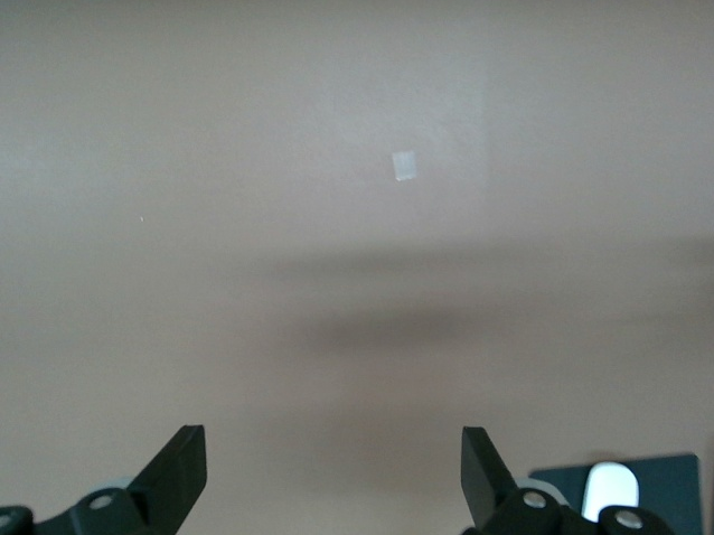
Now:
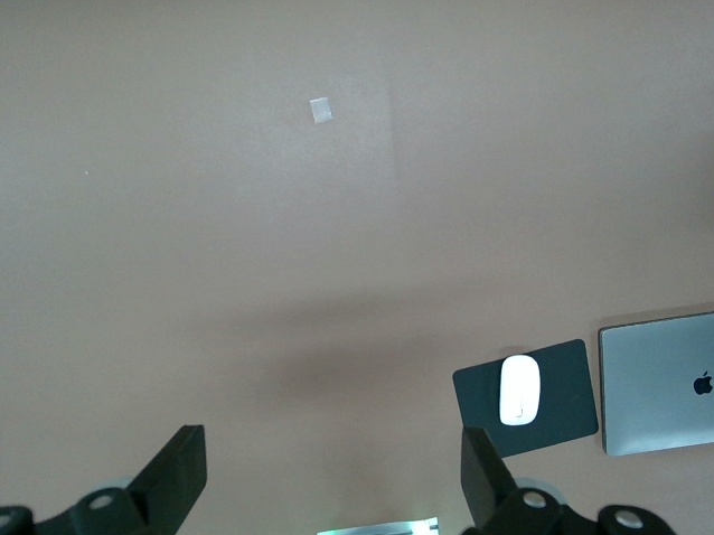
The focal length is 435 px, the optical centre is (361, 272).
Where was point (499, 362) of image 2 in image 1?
[585, 469]
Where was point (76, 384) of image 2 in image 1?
[119, 434]
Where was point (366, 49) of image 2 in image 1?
[465, 96]
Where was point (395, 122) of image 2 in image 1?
[492, 184]
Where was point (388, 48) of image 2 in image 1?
[493, 96]
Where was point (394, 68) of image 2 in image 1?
[497, 120]
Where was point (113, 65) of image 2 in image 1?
[176, 103]
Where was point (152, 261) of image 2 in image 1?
[204, 317]
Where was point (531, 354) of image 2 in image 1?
[628, 464]
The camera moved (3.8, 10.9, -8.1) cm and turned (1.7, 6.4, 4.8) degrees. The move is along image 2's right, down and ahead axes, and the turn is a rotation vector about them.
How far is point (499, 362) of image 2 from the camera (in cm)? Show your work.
Match in image 1: (585, 469)
Lens distortion: small
Corrected for the turn = (585, 469) rotated by (-1.7, -6.4, -4.8) degrees = (544, 457)
Shift in y = 457 - 362 = 95 px
Pixels from centre = 457 - 272 = 185 px
Depth = (focal length * move down - pixels from centre * move ahead) / shift = (435 * 10.9 - 185 * (-8.1)) / 95 = (4741.5 - (-1498.5)) / 95 = 6240 / 95 = 65.7 cm
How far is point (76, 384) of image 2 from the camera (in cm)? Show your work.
Match in image 1: (119, 434)
Lens distortion: small
Corrected for the turn = (119, 434) rotated by (-1.7, -6.4, -4.8) degrees = (64, 485)
Shift in y = 485 - 384 = 101 px
Pixels from centre = 485 - 272 = 213 px
Depth = (focal length * move down - pixels from centre * move ahead) / shift = (435 * 10.9 - 213 * (-8.1)) / 101 = (4741.5 - (-1725.3)) / 101 = 6466.8 / 101 = 64.0 cm
